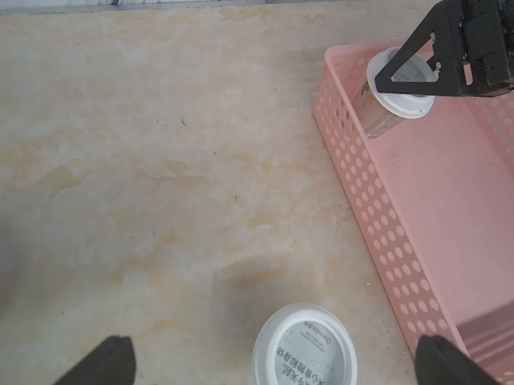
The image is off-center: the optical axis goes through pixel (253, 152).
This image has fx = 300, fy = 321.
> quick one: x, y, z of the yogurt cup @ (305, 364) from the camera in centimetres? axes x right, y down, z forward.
(2.7, 12.4, 20.7)
